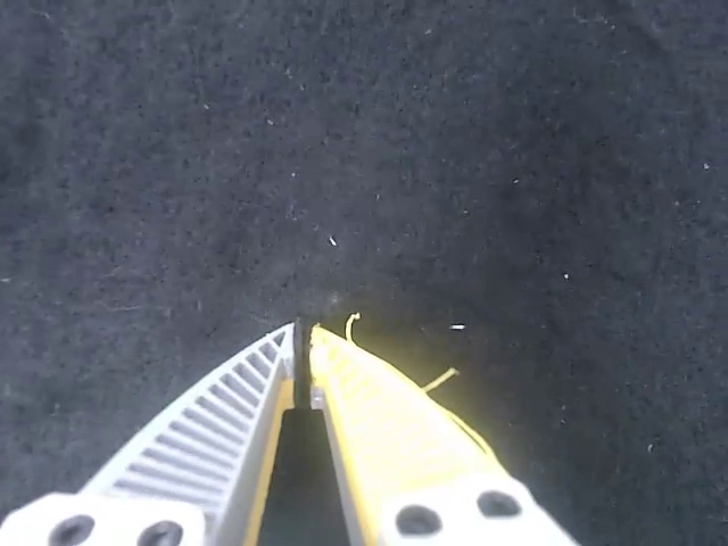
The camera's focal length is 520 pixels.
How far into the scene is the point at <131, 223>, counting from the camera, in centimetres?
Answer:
12.0 centimetres.
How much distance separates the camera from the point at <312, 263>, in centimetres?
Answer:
12.8 centimetres.
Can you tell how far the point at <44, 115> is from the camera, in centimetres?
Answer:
11.8 centimetres.
